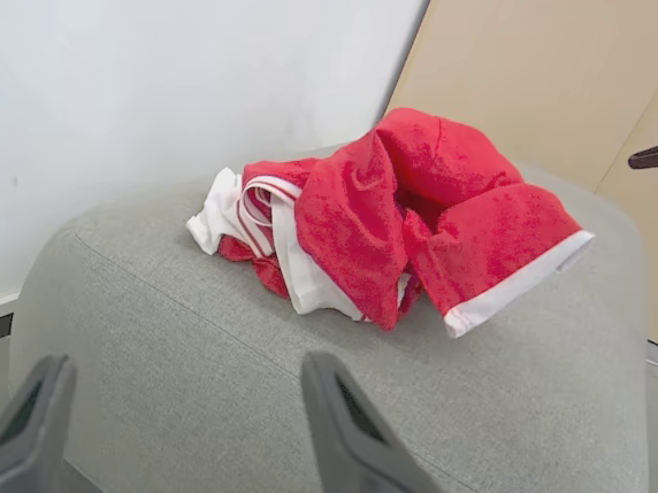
**what depth is the spot at [472, 143] at
[metres]**
It's roughly 0.493 meters from the lens.

**what depth is the spot at [290, 64] at
[metres]**
It's roughly 1.205 meters from the lens.

**what depth is the spot at [591, 467] at
[metres]**
It's roughly 0.429 meters from the lens.

**what depth is the spot at [177, 229] at
[metres]**
It's roughly 0.510 meters from the lens.

**what depth is the spot at [201, 334] at
[metres]**
It's roughly 0.434 meters from the lens.

